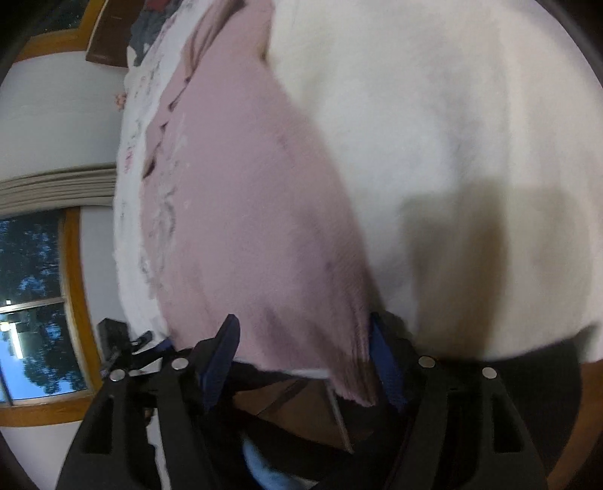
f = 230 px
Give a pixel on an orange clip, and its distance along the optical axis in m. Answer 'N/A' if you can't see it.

N/A

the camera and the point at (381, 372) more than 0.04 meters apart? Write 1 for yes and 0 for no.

1

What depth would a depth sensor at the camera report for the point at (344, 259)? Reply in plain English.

The camera sees the point at (344, 259) at a depth of 0.119 meters.

